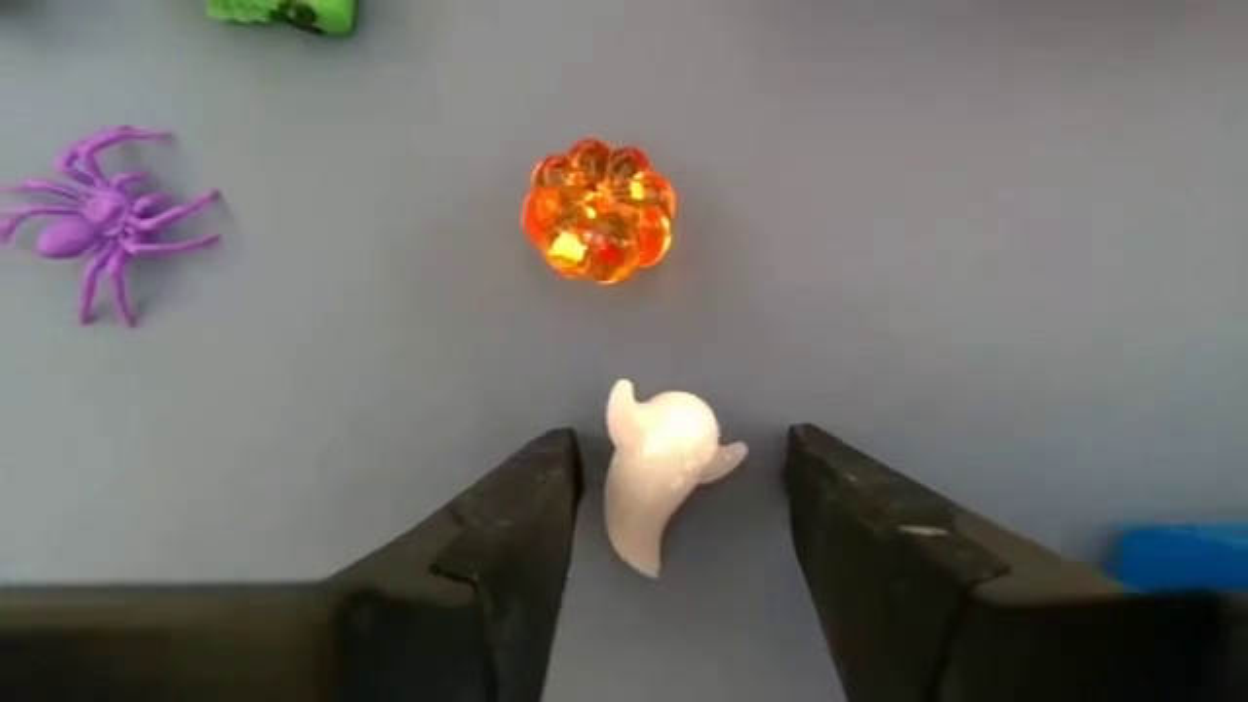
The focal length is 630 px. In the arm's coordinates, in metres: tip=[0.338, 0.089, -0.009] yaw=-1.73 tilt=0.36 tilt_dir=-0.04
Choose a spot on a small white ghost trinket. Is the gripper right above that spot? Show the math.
Small white ghost trinket: pixel (656, 478)
Going straight down, the gripper lands at: (681, 454)
Offset right in the picture ≈ -0.005 m
Offset up in the picture ≈ -0.001 m
Picture right, in the arm's axes = (cos(yaw), sin(yaw)) = (cos(-1.73), sin(-1.73)) = (-0.159, -0.987)
Picture up, in the arm's axes = (-sin(yaw), cos(yaw)) = (0.987, -0.159)
Move = offset right · picture right + offset up · picture up = -0.005 · (-0.159, -0.987) + (-0.001) · (0.987, -0.159) = (0.000, 0.005) m
New position = tip + move = (0.338, 0.089) + (0.000, 0.005) = (0.338, 0.094) m
Distance to move = √(0.000² + 0.005²) = 0.005 m
Lined up (within 0.02 m)? 0.005 < 0.02, so yes
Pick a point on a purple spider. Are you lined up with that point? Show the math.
Purple spider: pixel (98, 211)
Going straight down, the gripper lands at: (681, 454)
Offset right in the picture ≈ -0.094 m
Offset up in the picture ≈ 0.041 m
Picture right, in the arm's axes = (cos(yaw), sin(yaw)) = (cos(-1.73), sin(-1.73)) = (-0.159, -0.987)
Picture up, in the arm's axes = (-sin(yaw), cos(yaw)) = (0.987, -0.159)
Move = offset right · picture right + offset up · picture up = -0.094 · (-0.159, -0.987) + 0.041 · (0.987, -0.159) = (0.055, 0.086) m
New position = tip + move = (0.338, 0.089) + (0.055, 0.086) = (0.393, 0.175) m
Distance to move = √(0.055² + 0.086²) = 0.102 m
Lined up (within 0.02 m)? 0.102 ≥ 0.02, so no
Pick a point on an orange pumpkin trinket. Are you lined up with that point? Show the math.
Orange pumpkin trinket: pixel (599, 207)
Going straight down, the gripper lands at: (681, 454)
Offset right in the picture ≈ -0.012 m
Offset up in the picture ≈ 0.040 m
Picture right, in the arm's axes = (cos(yaw), sin(yaw)) = (cos(-1.73), sin(-1.73)) = (-0.159, -0.987)
Picture up, in the arm's axes = (-sin(yaw), cos(yaw)) = (0.987, -0.159)
Move = offset right · picture right + offset up · picture up = -0.012 · (-0.159, -0.987) + 0.040 · (0.987, -0.159) = (0.041, 0.005) m
New position = tip + move = (0.338, 0.089) + (0.041, 0.005) = (0.379, 0.094) m
Distance to move = √(0.041² + 0.005²) = 0.041 m
Lined up (within 0.02 m)? 0.041 ≥ 0.02, so no
